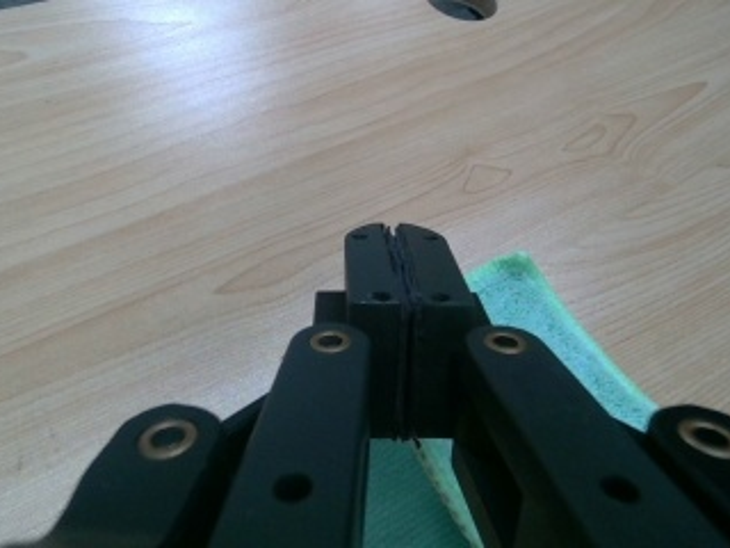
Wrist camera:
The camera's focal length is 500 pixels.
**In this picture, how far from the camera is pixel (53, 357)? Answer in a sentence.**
From the lens, pixel (53, 357) is about 17.7 centimetres away.

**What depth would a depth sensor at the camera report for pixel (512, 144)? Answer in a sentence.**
The camera depth at pixel (512, 144) is 26.4 centimetres.

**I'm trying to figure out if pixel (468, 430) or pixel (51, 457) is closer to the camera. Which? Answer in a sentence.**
Between pixel (51, 457) and pixel (468, 430), the nearer to the camera turns out to be pixel (468, 430).

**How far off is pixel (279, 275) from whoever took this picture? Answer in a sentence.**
The range from the camera to pixel (279, 275) is 20.6 centimetres.

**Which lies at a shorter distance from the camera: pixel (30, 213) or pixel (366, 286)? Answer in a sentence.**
Looking at pixel (30, 213) and pixel (366, 286), the camera sits closer to pixel (366, 286).

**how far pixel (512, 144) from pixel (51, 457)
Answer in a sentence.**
The distance of pixel (512, 144) from pixel (51, 457) is about 24.6 centimetres.

